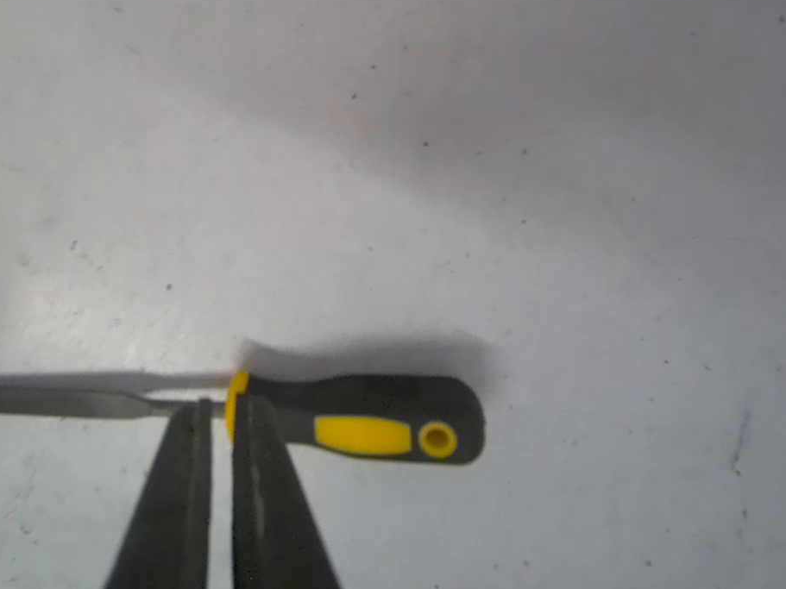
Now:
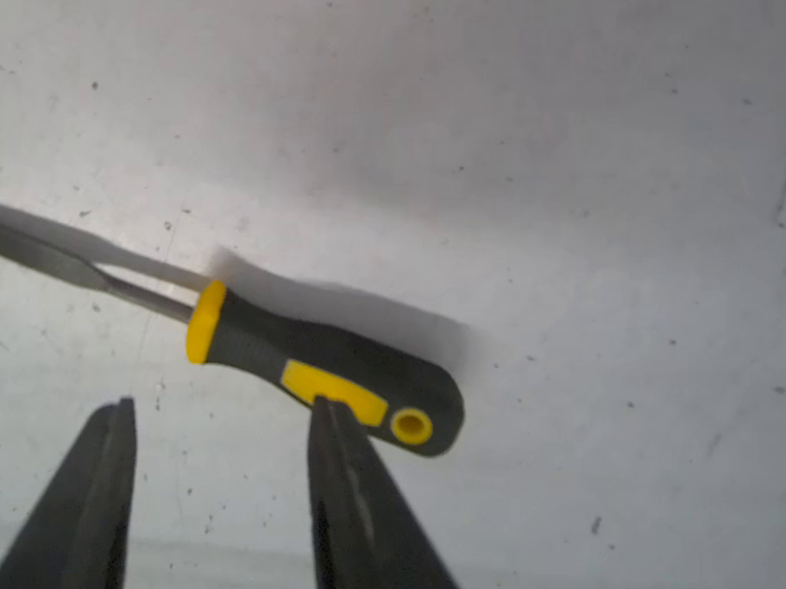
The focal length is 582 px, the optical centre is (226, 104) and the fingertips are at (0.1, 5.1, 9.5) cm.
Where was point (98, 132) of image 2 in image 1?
[167, 325]
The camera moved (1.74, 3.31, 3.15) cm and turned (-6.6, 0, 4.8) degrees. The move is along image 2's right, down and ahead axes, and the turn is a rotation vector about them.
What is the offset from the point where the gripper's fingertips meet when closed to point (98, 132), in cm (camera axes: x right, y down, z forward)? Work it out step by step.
Match in image 1: (167, 325)
Lens distortion: small, but non-square pixels can throw off triangulation
Depth by eye ≈ 13.5 cm
Right of the camera = (x − centre x) × depth ÷ focal length = (98 − 226) × 13.5 ÷ 582 = -3.0 cm
Down from the camera = (y − centre y) × depth ÷ focal length = (132 − 104) × 13.5 ÷ 582 = 0.6 cm
Offset = (right, down, depth) − fingertips = (-3.0, 0.6, 13.5) − (0.1, 5.1, 9.5) = (-3.1, -4.5, 4.0) cm
Is that point where the fingertips would close? no
